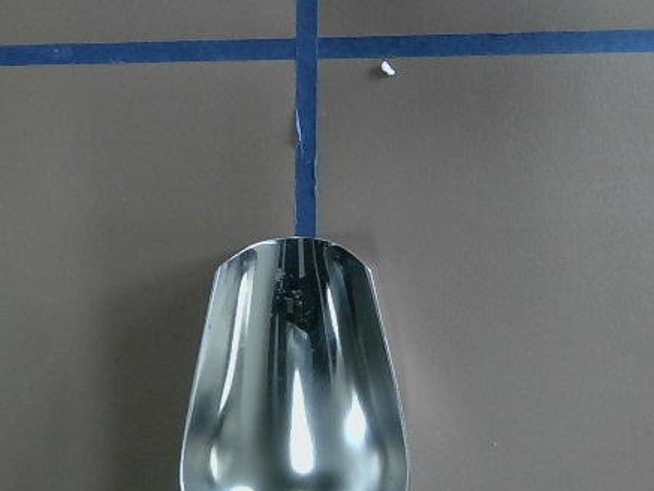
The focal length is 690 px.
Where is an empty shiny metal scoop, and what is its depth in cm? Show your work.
Position in the image: (294, 416)
Opposite edges: (189, 410), (400, 410)
Span in the image = 400 - 189 = 211 px
True span ≈ 9.4 cm
Depth = focal length × true span / span in the image = 690 × 9.4 / 211 = 30.7 cm
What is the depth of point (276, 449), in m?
0.309
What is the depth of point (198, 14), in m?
0.332
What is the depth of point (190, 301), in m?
0.337
